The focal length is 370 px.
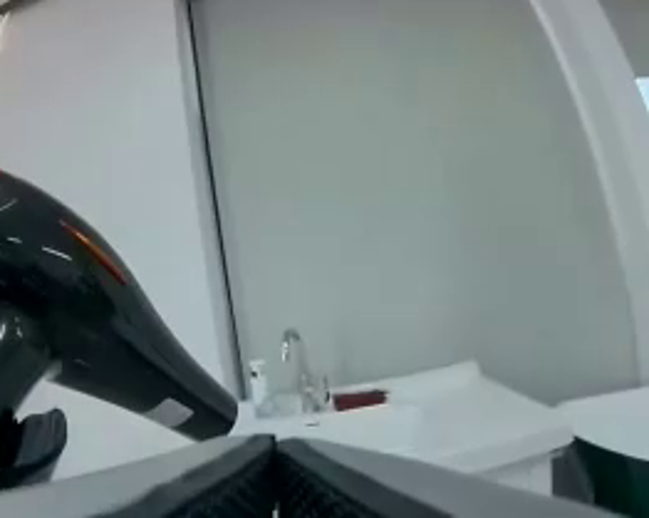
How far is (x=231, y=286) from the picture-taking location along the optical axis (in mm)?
1299

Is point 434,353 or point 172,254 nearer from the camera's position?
point 172,254

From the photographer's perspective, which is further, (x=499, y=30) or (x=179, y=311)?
(x=499, y=30)

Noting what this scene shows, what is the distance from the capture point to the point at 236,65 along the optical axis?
55.93 inches

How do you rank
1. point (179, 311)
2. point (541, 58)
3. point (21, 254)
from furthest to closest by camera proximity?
point (541, 58)
point (179, 311)
point (21, 254)

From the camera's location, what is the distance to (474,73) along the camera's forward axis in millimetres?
1428

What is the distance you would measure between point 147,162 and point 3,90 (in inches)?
36.31

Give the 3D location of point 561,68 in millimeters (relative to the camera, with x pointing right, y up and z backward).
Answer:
(1059, 822, -1443)

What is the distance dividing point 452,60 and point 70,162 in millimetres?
1572

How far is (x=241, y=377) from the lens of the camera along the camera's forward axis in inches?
49.74

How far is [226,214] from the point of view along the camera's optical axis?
4.383 ft

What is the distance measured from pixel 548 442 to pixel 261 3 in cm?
183.6

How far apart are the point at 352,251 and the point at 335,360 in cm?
38.4

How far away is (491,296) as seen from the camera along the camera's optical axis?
1.311 metres

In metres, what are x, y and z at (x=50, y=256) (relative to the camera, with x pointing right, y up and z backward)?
(-0.121, 0.001, -0.139)

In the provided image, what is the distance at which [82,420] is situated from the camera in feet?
3.512

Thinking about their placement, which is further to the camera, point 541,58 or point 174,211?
point 541,58

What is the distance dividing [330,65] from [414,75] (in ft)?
1.114

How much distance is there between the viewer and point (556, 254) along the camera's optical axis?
4.379ft

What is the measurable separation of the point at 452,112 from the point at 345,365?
1.034 m

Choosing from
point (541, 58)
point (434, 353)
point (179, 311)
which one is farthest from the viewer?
point (541, 58)

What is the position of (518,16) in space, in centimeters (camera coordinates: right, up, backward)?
(91.8, 109.1, -147.6)

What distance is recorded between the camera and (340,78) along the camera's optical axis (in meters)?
1.414
